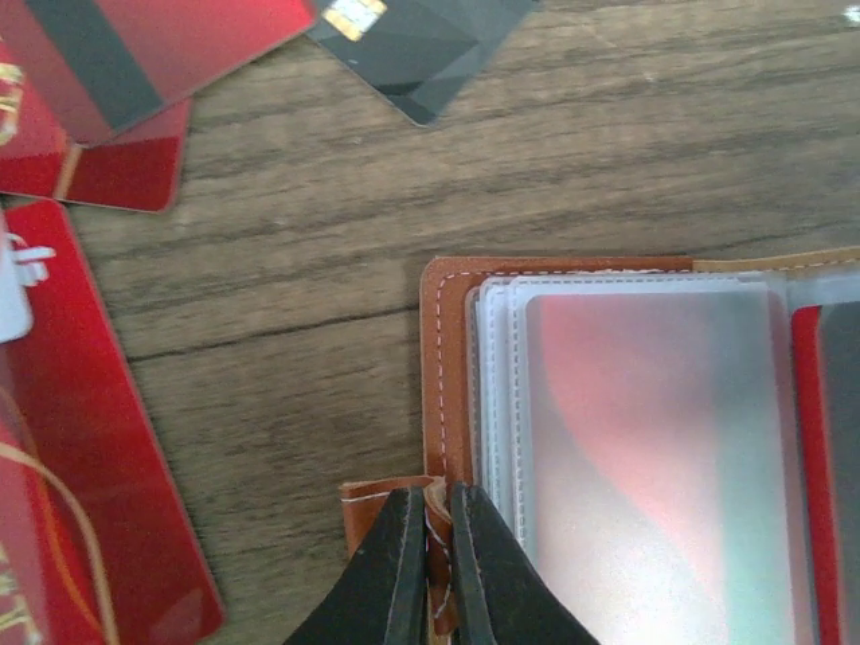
- Keeping the black card at x=417, y=50 where it is, which way must the red card at x=100, y=544 be moved to reach it, right or left?
= right
- Up or down: where is the black card at x=417, y=50 in the image relative to the red card at x=100, y=544?
= up
